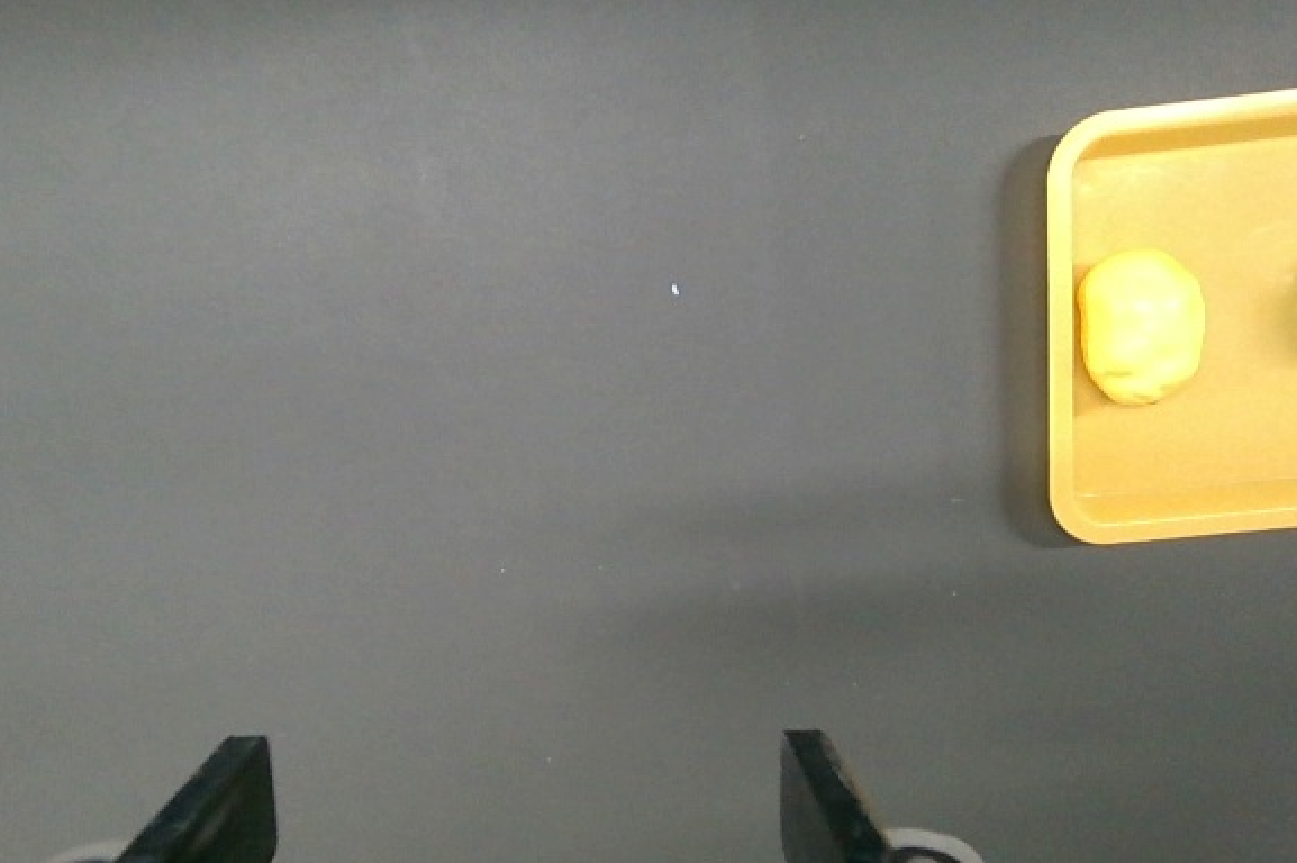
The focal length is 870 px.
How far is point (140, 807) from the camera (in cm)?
64.6
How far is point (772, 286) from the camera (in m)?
0.56
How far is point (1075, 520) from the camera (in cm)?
54.6
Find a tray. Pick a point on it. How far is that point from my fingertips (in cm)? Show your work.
Where the fingertips would meet: at (530, 790), depth ≈ 16.4 cm
Tray: at (1190, 180), depth ≈ 53.2 cm
Ahead = object depth − fingertip depth = 53.2 − 16.4 = 36.8 cm
Right of the fingertips ≈ 38.4 cm
Down from the fingertips ≈ -23.5 cm
Total distance = √(ahead² + right² + down²) = √(36.8² + 38.4² + (-23.5)²) = 58.1 cm
